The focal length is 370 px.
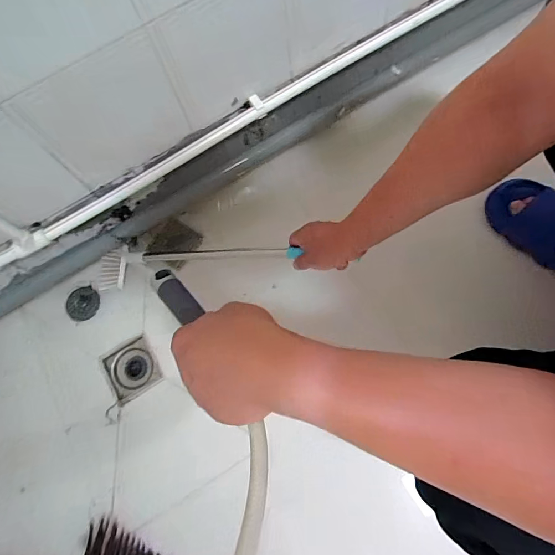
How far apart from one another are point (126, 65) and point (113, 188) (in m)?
0.217

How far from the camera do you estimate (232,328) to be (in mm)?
277

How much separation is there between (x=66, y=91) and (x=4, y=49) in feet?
0.555

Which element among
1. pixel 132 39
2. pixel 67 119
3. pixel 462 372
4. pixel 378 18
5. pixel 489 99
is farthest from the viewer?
pixel 378 18

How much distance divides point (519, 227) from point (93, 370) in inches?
33.98

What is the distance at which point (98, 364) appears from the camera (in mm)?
734

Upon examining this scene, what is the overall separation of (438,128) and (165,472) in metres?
0.690

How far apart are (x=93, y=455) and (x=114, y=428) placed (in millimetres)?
56

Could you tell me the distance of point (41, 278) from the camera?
0.731 meters

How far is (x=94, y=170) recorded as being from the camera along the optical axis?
0.603 metres

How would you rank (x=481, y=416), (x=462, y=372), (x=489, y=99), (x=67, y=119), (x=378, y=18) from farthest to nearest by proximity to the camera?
(x=378, y=18)
(x=67, y=119)
(x=489, y=99)
(x=462, y=372)
(x=481, y=416)

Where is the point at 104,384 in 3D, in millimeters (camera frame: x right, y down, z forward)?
(-337, 209, 725)

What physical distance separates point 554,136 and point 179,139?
0.535 m

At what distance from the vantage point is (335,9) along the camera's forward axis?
0.588 metres

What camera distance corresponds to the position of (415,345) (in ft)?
2.411

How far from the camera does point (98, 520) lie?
25.16 inches

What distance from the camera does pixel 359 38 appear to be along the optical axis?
0.666m

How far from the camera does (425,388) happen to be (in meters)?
0.233

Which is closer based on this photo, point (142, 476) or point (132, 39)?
point (132, 39)

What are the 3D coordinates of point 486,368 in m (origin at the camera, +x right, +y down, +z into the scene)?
(0.139, 0.060, 0.247)

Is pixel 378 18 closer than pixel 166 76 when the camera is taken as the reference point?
No

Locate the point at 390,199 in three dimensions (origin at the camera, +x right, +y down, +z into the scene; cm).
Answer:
(13.0, -9.0, 43.0)

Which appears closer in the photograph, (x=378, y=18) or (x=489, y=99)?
(x=489, y=99)
